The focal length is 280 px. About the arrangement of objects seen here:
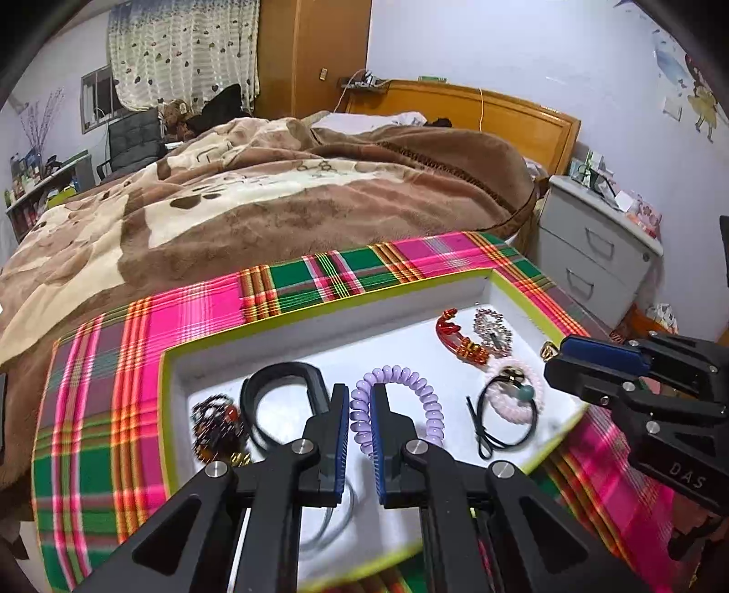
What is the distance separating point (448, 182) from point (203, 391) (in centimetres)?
72.9

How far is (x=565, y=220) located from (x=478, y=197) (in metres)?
0.30

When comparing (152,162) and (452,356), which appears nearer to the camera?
(452,356)

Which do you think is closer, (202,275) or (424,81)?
(202,275)

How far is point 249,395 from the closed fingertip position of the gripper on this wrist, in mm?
72

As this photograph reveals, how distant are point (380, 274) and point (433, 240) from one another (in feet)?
0.37

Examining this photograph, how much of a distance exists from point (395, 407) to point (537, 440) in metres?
0.11

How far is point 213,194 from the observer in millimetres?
537

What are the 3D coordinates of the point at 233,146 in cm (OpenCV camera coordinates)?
(-51.5, -69.5, 88.6)

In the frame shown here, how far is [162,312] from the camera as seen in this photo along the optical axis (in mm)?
214

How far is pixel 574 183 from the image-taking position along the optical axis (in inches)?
25.07

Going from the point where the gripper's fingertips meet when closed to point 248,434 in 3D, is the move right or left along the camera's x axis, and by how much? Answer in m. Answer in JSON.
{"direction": "left", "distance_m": 0.063}

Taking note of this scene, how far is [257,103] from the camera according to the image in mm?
1705

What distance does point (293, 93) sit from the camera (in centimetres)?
130.1

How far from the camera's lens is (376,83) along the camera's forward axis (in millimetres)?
1292

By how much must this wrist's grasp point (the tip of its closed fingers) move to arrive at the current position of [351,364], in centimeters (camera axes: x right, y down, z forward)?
(-0.7, -0.3, 6.3)

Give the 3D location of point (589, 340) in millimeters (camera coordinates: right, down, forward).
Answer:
(130, 12, 120)

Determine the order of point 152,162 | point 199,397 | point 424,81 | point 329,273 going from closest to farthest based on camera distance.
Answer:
point 199,397 → point 329,273 → point 424,81 → point 152,162

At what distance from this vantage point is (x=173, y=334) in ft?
0.65

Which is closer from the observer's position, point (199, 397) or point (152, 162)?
point (199, 397)

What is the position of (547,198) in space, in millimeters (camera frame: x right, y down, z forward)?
(547, -353, 633)

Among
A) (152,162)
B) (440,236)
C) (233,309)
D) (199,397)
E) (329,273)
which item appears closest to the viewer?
(199,397)

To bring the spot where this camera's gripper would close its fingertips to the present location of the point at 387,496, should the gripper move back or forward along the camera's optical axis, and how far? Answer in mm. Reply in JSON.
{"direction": "back", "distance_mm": 64}

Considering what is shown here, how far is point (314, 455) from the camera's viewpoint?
0.249 ft

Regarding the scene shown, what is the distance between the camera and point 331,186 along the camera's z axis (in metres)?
0.60

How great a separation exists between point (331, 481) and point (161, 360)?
0.461 ft

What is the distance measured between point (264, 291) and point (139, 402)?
0.482 ft
